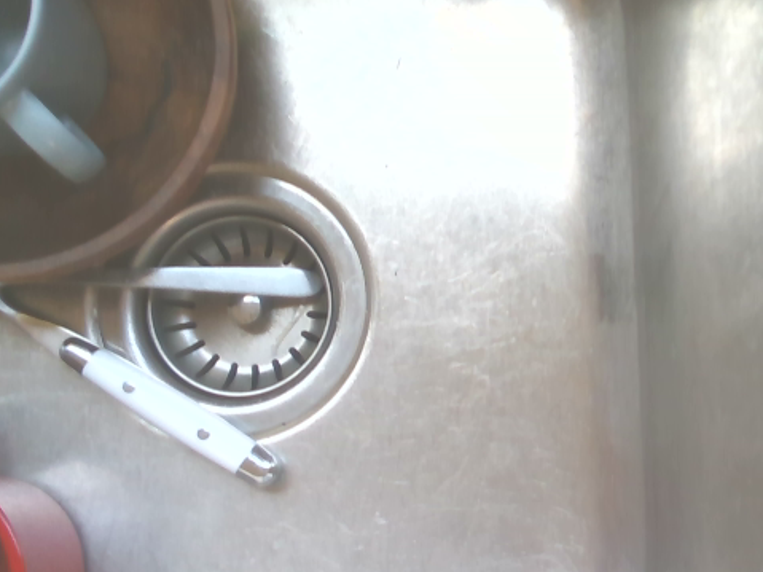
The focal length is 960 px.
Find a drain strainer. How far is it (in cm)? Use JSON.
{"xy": [244, 346], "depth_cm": 38.3}
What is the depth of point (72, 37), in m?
0.36
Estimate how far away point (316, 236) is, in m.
0.38
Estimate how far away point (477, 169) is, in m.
0.38
